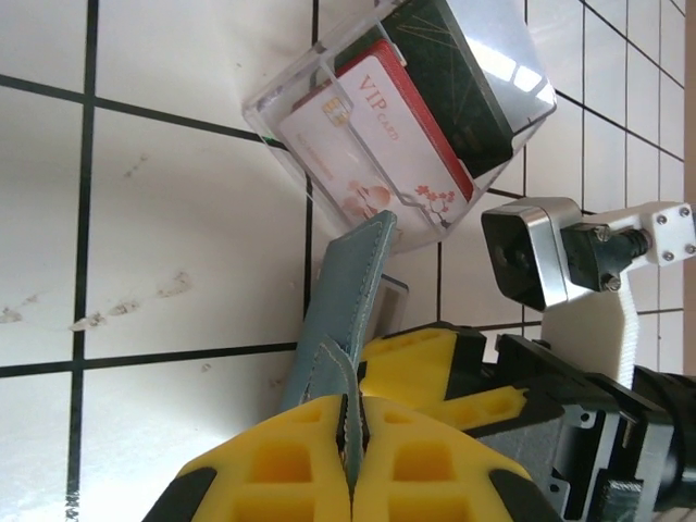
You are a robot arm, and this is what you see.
Guess how far the white bracket at (656, 247) is from the lens.
A) 2.6 inches
B) 5.9 inches
C) 3.9 inches
B
Checking: how far is the spot at pixel (504, 179) from my camera right now?
A) 8.3 inches
B) 12.8 inches
B
Range to the spot at pixel (501, 76)?
A) 14.8 inches
B) 4.9 inches
C) 25.5 inches
D) 8.5 inches
D
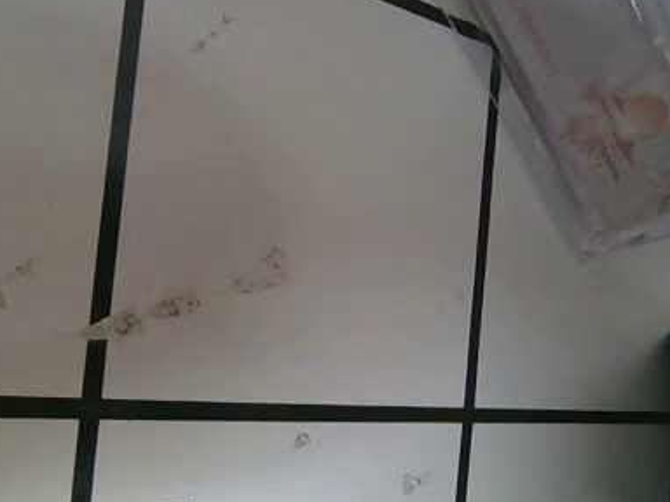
Guess how far the spot at pixel (276, 318) is from the lens.
A) 11.9 inches
B) 5.9 inches
B
Checking: how far is the pale credit card at (653, 25) from my camera right now?
A) 3.4 inches
B) 26.5 inches
C) 6.8 inches
D) 13.4 inches
C
Range to the spot at pixel (274, 147)?
A) 10.5 inches
B) 5.9 inches
B
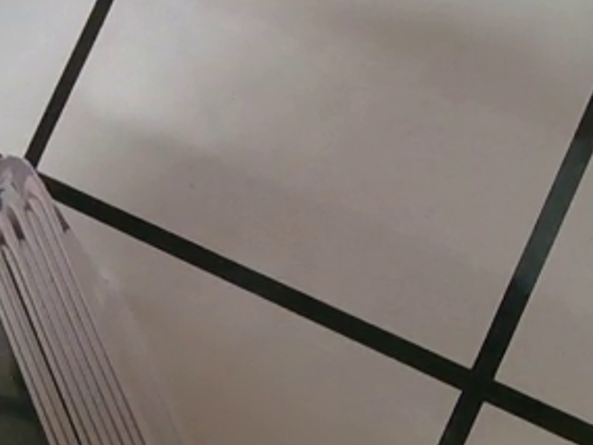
Guess how far the credit cards at (102, 433) is from the lens.
A) 3.6 inches
B) 2.0 inches
C) 1.1 inches
A
Checking: how far is the spot at pixel (50, 15) from my camera right now?
A) 6.9 inches
B) 12.7 inches
A
Range to the spot at pixel (473, 5)?
A) 6.1 inches
B) 3.9 inches
A
